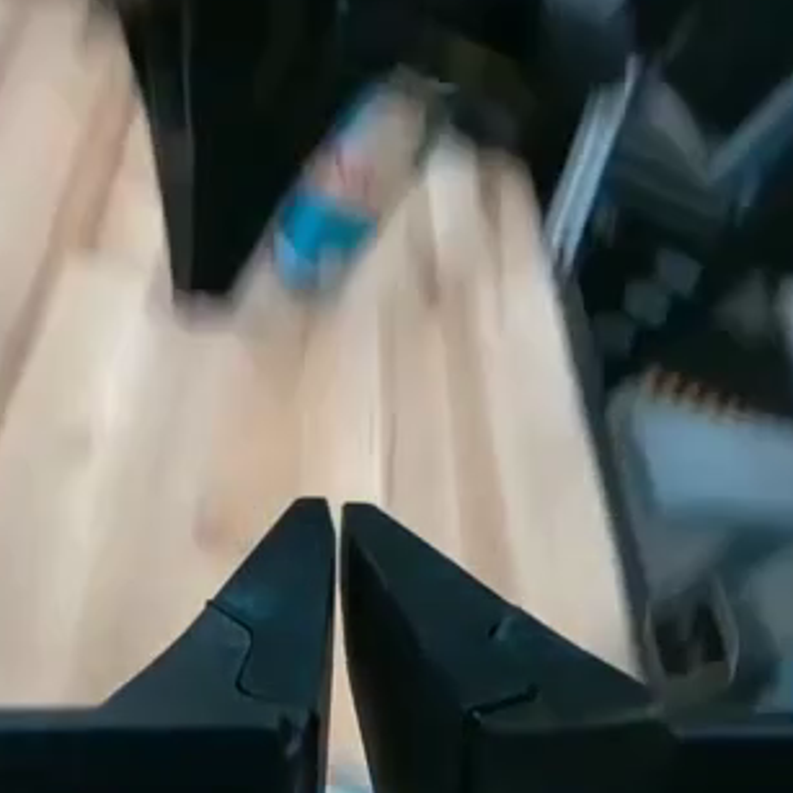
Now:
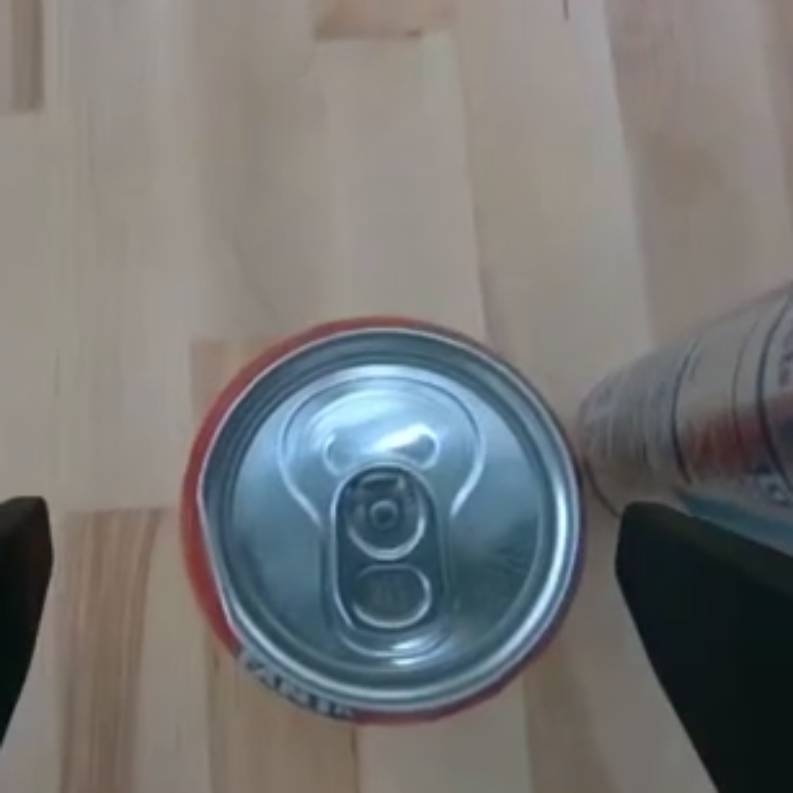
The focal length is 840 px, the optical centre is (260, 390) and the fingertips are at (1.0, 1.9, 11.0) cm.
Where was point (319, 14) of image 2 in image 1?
[200, 526]
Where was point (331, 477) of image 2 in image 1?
out of view
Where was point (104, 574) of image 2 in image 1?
out of view
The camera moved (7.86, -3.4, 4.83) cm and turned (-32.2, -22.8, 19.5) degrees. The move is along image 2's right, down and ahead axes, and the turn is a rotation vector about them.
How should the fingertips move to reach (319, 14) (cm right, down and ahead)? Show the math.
Match in image 1: (200, 526)
Lens distortion: small
Corrected for the turn = (200, 526) rotated by (32.2, 22.8, -19.5) degrees = (522, -21)
Parallax in x = 522 - 319 = 203 px
Pixels from centre = 522 - 260 = 262 px
Depth = (focal length × move right - pixels from centre × move ahead) / parallax = (840 × 7.86 - 262 × 4.83) / 203 = (6602.4 - 1265.46) / 203 = 5336.94 / 203 = 26.3 cm
Right of the camera = (x - centre x) × depth / focal length = (319 - 260) × 26.3 / 840 = 1.8 cm
Down from the camera = (y - centre y) × depth / focal length = (14 - 390) × 26.3 / 840 = -11.8 cm
Offset = (right, down, depth) - fingertips = (1.8, -11.8, 26.3) - (1.0, 1.9, 11.0) = (0.8, -13.7, 15.3) cm
Between the fingers? no
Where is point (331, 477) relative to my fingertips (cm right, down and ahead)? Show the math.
Match in image 1: out of view, so can't triangulate
Estimated depth ≈ 11.9 cm
Right of the camera = (x - centre x) × depth / focal length = (331 - 260) × 11.9 / 840 = 1.0 cm
Down from the camera = (y - centre y) × depth / focal length = (477 - 390) × 11.9 / 840 = 1.2 cm
Offset = (right, down, depth) - fingertips = (1.0, 1.2, 11.9) - (1.0, 1.9, 11.0) = (0.0, -0.7, 0.9) cm
Between the fingers? maybe
